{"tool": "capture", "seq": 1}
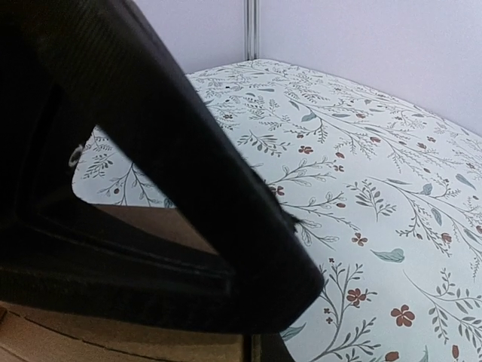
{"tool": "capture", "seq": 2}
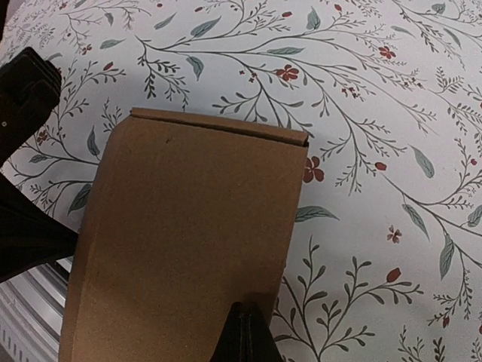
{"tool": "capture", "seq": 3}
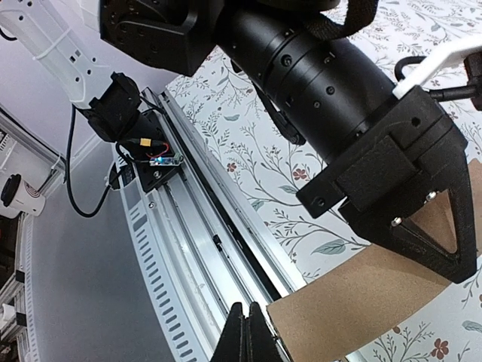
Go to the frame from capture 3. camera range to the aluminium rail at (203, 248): 29.1 cm
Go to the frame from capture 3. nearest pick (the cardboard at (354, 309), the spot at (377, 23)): the cardboard at (354, 309)
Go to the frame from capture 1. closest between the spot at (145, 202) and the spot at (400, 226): the spot at (400, 226)
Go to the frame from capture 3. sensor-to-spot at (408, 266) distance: 11.9 cm
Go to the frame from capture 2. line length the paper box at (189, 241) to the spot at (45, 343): 20.1 cm
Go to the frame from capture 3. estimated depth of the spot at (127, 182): 40.8 cm
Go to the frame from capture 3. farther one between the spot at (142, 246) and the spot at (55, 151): the spot at (55, 151)
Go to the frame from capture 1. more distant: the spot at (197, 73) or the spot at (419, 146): the spot at (197, 73)
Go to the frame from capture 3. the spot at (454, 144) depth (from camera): 7.3 cm
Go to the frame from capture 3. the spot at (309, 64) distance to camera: 10.6 cm
